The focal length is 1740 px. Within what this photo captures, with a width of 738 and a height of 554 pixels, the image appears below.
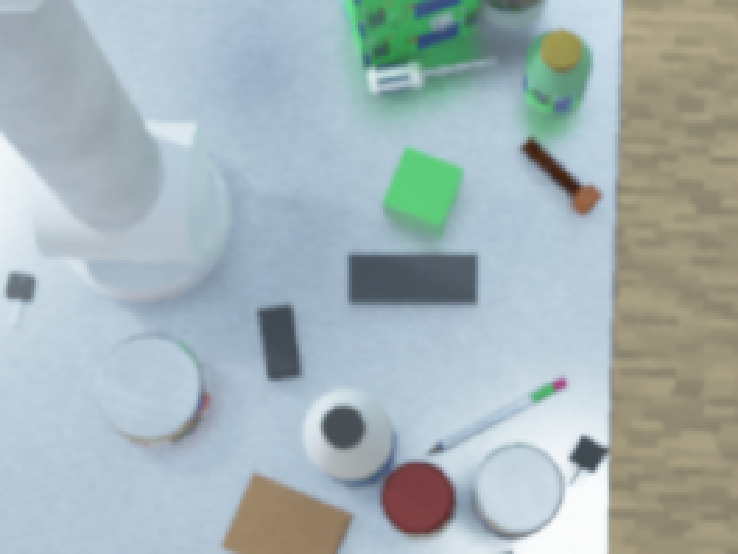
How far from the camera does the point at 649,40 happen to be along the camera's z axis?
227.8 centimetres

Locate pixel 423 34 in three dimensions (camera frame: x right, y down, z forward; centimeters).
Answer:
(4.3, -18.9, 136.8)

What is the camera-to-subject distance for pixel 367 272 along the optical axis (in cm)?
135.4

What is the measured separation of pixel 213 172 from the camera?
53.53 inches

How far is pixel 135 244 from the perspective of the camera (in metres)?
1.262

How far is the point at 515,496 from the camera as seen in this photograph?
1.216 meters

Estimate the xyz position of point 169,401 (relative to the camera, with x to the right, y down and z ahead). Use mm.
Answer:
(-152, 95, 1328)

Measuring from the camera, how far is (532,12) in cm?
137.6

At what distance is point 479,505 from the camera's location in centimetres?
121.7

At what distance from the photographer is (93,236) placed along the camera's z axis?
1259mm

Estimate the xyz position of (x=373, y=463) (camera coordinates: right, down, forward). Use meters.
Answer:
(0.003, 0.130, 1.212)

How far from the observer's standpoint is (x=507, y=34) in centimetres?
140.3
